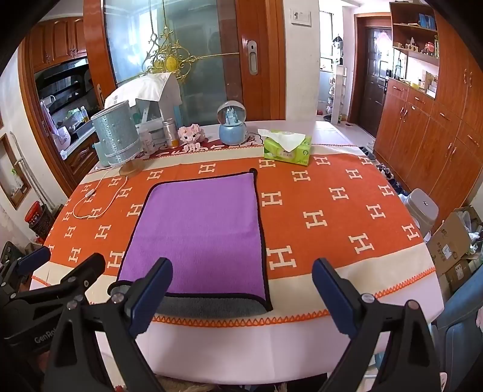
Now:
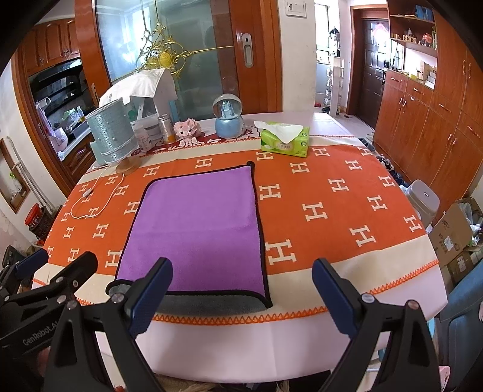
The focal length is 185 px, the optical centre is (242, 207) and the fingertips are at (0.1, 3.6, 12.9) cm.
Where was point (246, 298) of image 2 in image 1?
[247, 302]
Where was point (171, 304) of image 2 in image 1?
[172, 306]
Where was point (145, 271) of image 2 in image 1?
[145, 272]
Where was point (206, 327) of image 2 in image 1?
[206, 330]
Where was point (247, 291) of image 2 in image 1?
[248, 294]
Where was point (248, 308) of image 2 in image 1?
[248, 311]
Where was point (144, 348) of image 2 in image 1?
[144, 348]
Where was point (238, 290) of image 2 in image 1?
[240, 293]
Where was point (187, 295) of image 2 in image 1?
[188, 297]
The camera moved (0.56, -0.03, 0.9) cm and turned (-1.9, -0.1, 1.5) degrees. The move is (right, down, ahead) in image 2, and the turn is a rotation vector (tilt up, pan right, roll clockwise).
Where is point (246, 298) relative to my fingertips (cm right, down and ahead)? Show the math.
Match in image 1: (247, 302)
Lens distortion: small
With the camera's turn undone = (247, 302) rotated by (1.9, 0.1, -1.5) degrees = (250, 294)
Disparity in x = 250 - 246 = 4 px, too small to triangulate
Depth ≈ 23.9 cm
Right of the camera ≈ 0.6 cm
Down from the camera ≈ 12.9 cm
From the fingertips = (right, down, depth) - fingertips = (0.6, 12.9, 23.9) - (0.1, 3.6, 12.9) = (0.5, 9.3, 11.0) cm
Between the fingers? no
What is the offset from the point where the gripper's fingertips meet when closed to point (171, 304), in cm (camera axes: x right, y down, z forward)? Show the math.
Match in image 1: (172, 306)
Lens distortion: too large to triangulate
Depth ≈ 24.7 cm
Right of the camera ≈ -11.2 cm
Down from the camera ≈ 15.4 cm
From the fingertips = (right, down, depth) - fingertips = (-11.2, 15.4, 24.7) - (0.1, 3.6, 12.9) = (-11.3, 11.8, 11.8) cm
Between the fingers? no
